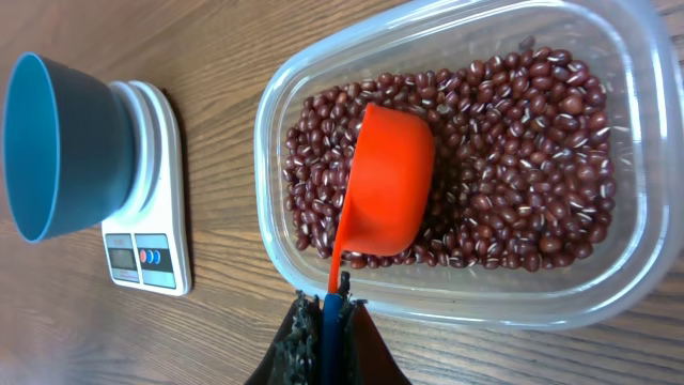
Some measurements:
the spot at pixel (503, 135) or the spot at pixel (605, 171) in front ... spot at pixel (605, 171)
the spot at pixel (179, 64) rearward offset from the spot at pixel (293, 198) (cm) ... 17
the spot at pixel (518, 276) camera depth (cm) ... 15
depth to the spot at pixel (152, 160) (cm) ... 32
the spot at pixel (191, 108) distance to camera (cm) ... 34
